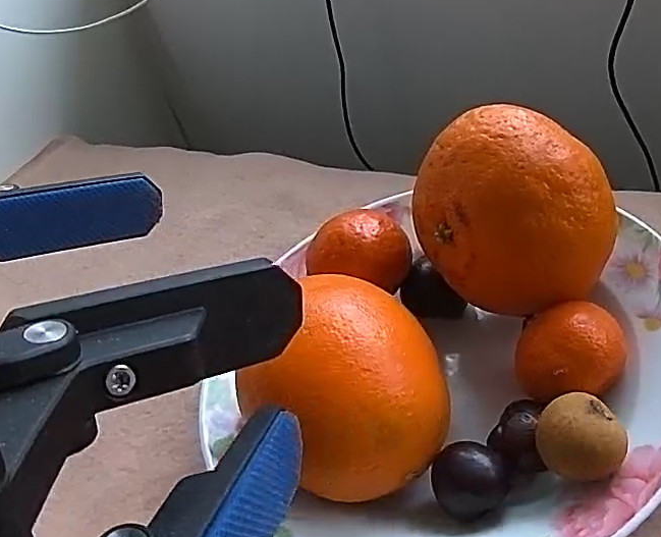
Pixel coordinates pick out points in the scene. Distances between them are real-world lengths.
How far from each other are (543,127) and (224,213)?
222 millimetres

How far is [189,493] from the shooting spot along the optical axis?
3.62 inches

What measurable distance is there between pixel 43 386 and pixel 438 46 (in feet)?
1.35

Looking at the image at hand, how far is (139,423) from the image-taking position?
271 mm

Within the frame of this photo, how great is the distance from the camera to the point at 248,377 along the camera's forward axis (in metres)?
0.19

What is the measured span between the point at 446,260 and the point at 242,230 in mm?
168

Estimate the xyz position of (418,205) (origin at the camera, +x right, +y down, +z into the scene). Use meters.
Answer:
(0.031, -0.022, 0.220)

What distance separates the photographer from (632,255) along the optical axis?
0.21 m

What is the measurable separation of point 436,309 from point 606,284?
0.07 metres

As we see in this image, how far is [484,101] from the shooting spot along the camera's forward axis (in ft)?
1.46

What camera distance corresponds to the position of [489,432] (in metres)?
0.21

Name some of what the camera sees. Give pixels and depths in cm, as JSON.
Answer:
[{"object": "tan longan", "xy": [582, 436], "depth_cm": 16.0}, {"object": "big orange", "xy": [515, 212], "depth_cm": 18.6}]

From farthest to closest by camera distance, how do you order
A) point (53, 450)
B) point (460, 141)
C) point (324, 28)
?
1. point (324, 28)
2. point (460, 141)
3. point (53, 450)

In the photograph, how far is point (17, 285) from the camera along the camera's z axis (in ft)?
1.31

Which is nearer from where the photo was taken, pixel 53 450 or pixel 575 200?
pixel 53 450

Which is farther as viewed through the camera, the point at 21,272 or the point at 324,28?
the point at 324,28

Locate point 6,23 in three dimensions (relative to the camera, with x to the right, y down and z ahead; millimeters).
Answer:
(-318, -217, 502)

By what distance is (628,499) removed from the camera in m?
0.15
